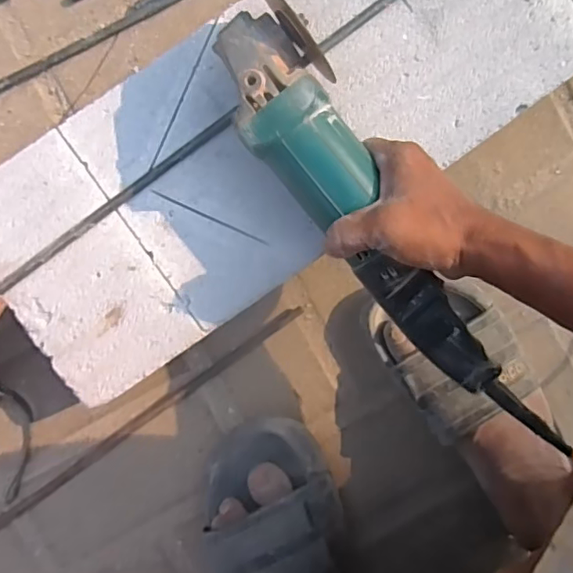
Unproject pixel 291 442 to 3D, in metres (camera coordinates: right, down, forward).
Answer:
(0.007, 0.136, 0.515)

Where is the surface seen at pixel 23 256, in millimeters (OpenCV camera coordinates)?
(-205, -27, 466)

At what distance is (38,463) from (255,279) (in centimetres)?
28.6

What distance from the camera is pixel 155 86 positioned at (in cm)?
43.5

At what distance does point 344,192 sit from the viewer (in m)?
0.36

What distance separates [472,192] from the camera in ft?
1.68

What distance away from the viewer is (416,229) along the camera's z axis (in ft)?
1.10

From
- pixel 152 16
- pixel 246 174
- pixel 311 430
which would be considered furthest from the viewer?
pixel 311 430

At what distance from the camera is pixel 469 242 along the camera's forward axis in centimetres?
33.3

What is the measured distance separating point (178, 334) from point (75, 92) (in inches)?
9.61

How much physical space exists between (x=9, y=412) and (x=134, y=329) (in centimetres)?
17.9

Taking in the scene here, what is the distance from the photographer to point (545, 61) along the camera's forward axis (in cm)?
41.2

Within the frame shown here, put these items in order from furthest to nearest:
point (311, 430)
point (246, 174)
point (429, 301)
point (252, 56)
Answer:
point (311, 430) > point (246, 174) > point (429, 301) > point (252, 56)

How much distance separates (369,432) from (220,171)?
0.939 ft

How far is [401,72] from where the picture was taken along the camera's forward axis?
1.384 feet

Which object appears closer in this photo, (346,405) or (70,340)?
(70,340)

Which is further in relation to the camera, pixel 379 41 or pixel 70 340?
pixel 70 340

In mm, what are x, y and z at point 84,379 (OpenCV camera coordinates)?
(-158, 71, 481)

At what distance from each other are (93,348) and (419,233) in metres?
0.29

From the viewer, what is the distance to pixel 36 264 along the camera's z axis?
18.23 inches

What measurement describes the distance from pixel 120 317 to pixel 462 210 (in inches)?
11.25

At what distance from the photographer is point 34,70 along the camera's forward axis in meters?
0.51
